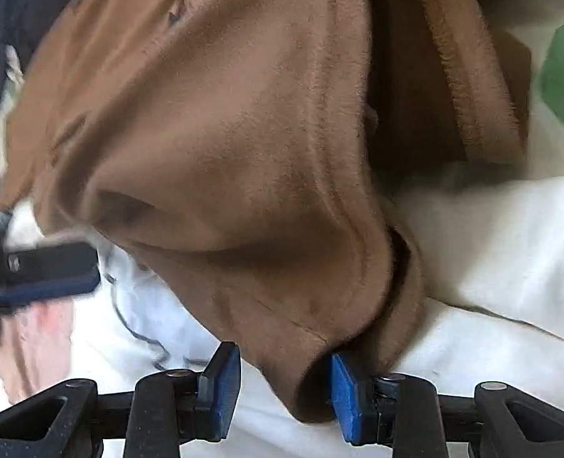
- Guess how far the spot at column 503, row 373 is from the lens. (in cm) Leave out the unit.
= 12.9
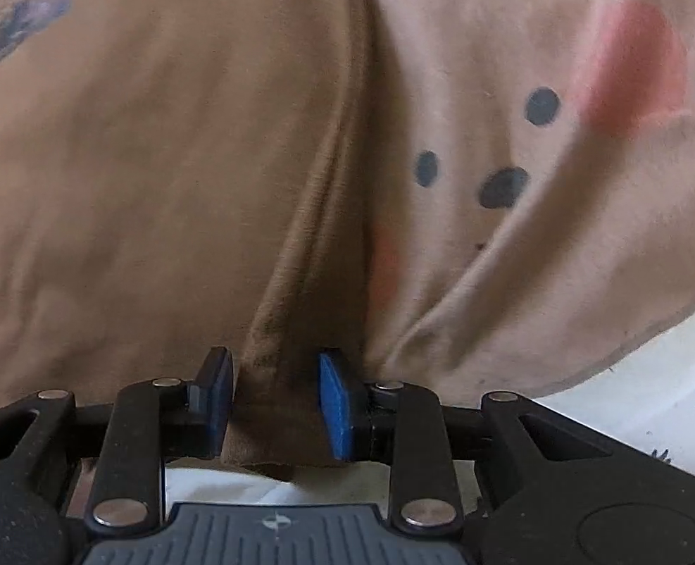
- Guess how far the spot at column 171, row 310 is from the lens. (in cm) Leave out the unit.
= 19.4
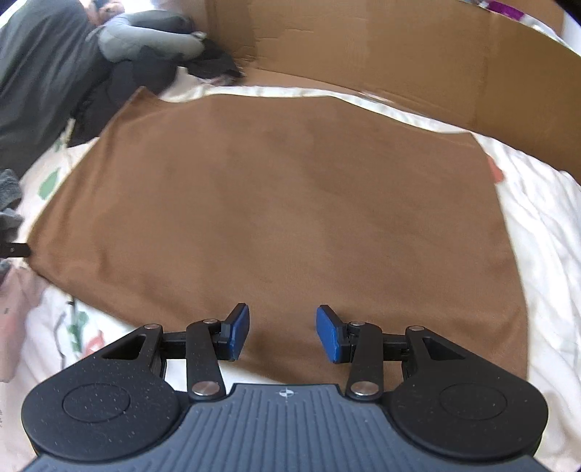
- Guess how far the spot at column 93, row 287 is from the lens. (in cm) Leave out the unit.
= 19.2
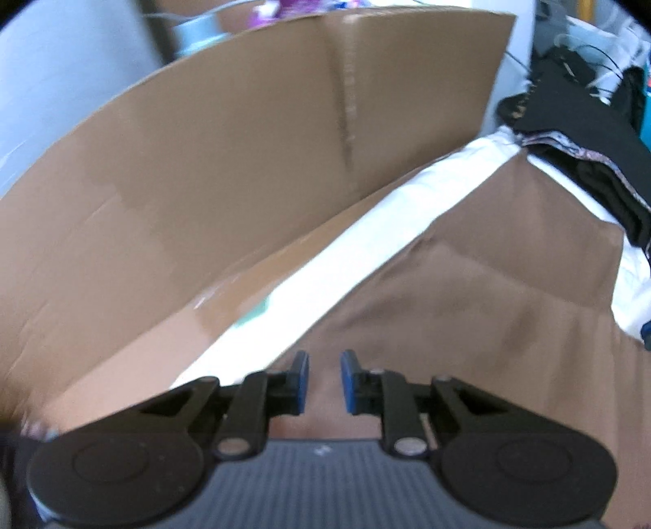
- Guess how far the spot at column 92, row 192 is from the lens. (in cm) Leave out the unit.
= 17.5
